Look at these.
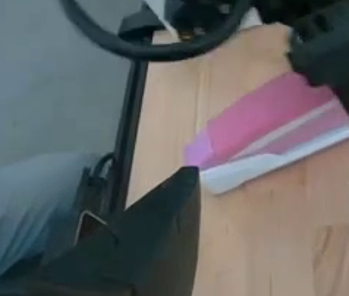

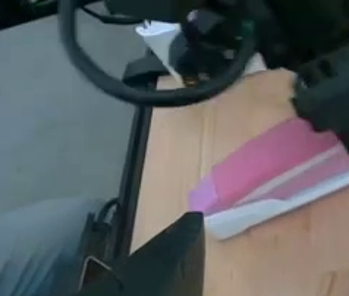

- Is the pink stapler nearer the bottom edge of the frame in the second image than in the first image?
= yes
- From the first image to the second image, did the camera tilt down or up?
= up
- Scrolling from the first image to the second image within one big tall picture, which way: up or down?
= up
